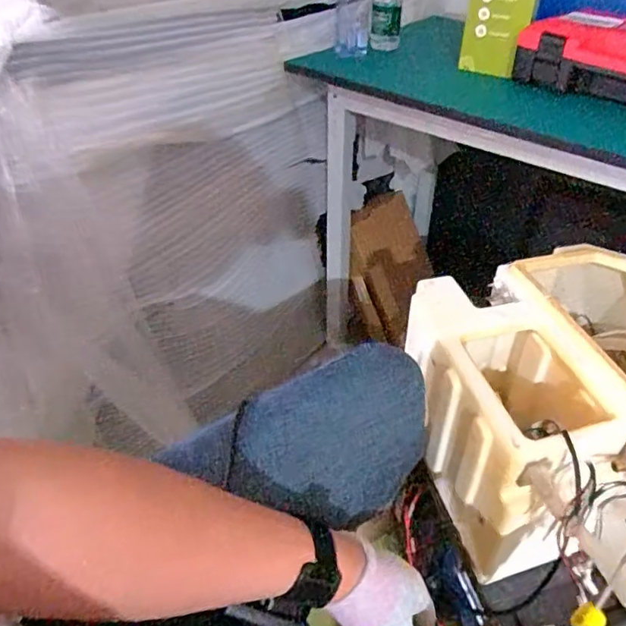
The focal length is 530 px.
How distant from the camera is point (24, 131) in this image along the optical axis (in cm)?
64.0

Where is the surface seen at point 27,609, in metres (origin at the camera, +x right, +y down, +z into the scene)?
(-0.148, 0.155, 0.318)

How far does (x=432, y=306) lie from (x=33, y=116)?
1.728 ft

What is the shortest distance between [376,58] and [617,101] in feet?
1.487

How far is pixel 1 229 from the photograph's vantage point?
675mm

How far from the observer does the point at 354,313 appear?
1.343 m

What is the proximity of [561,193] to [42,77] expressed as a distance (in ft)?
3.898

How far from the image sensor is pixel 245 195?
990mm

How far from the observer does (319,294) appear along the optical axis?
129.4 centimetres

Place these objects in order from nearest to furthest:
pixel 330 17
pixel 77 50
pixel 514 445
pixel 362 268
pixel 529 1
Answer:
pixel 514 445 < pixel 77 50 < pixel 529 1 < pixel 330 17 < pixel 362 268

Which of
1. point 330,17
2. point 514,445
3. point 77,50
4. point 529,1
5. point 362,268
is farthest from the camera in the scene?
point 362,268

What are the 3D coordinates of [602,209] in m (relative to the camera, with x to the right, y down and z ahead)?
(0.741, -0.265, 1.260)

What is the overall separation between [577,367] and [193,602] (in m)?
0.471

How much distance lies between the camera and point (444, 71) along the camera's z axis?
3.189 ft

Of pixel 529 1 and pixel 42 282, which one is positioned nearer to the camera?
pixel 42 282

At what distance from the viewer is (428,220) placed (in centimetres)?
150.8

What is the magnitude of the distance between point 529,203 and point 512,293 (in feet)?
2.685

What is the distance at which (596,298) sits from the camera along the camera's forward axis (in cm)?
82.4

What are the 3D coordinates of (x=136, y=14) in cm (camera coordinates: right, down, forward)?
(-23.4, -40.5, 72.3)

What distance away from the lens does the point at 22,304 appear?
723 millimetres

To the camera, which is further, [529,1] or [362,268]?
[362,268]

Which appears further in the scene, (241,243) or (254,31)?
(241,243)

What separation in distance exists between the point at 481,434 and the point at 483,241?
1091 mm
